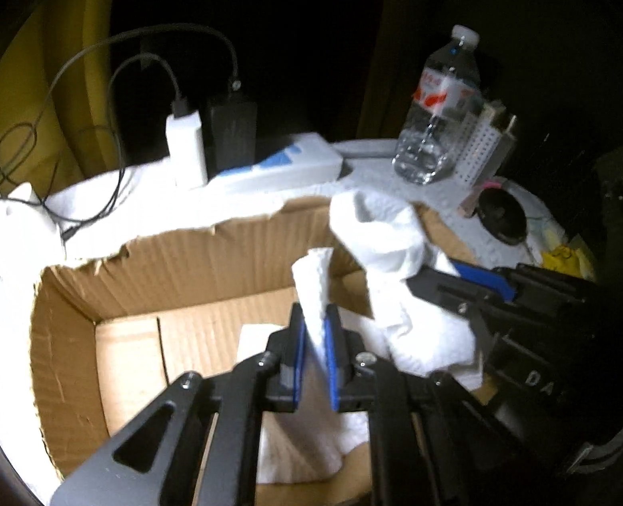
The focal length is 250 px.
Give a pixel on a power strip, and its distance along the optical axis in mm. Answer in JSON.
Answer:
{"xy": [281, 169], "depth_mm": 229}

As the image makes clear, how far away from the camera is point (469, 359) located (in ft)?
0.342

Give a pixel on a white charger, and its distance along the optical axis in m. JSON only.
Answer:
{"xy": [185, 149], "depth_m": 0.161}

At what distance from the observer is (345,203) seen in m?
0.127

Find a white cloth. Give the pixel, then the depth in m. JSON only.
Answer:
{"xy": [389, 241], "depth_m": 0.114}

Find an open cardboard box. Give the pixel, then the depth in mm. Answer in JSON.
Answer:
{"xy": [185, 273], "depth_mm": 127}

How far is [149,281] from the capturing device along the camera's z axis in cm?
11.9

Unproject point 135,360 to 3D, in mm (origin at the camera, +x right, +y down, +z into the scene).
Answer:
(-115, 70, 118)

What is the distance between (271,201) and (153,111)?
0.297 m

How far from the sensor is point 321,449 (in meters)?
0.094

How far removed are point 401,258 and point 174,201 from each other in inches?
7.55

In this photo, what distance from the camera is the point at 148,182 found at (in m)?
0.219

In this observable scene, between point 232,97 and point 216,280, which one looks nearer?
point 216,280

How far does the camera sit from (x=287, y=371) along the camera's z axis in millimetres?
76

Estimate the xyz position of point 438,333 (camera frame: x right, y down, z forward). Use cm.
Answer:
(6.7, 4.3, 11.2)

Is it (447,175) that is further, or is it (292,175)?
(447,175)

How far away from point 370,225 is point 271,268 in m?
0.068

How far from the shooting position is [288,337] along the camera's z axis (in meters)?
0.093

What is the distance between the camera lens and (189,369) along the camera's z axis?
0.127 meters

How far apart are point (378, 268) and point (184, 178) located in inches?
6.70

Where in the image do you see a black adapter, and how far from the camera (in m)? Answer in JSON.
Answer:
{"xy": [229, 133], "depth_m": 0.182}
